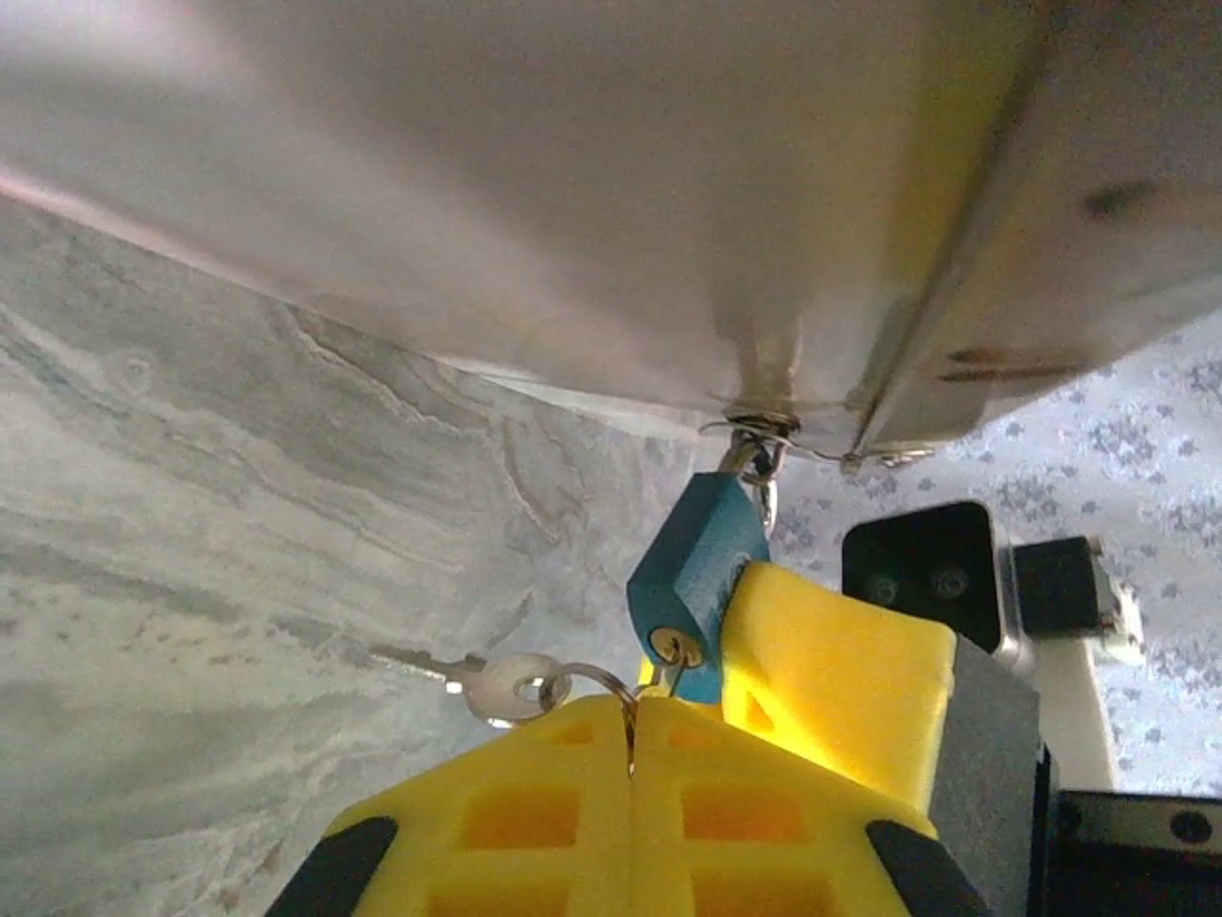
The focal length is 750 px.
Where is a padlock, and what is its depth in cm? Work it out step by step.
Location: (680, 587)
Edge pixels: (666, 664), (731, 474)
Apparent span = √((731 - 666)² + (664 - 474)²) = 201 px
Physical span ≈ 3.0 cm
Depth = focal length · physical span / apparent span = 750 · 3.0 / 201 = 11.2 cm
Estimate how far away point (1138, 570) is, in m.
0.61
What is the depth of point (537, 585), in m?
0.19
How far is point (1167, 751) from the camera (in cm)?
58.7
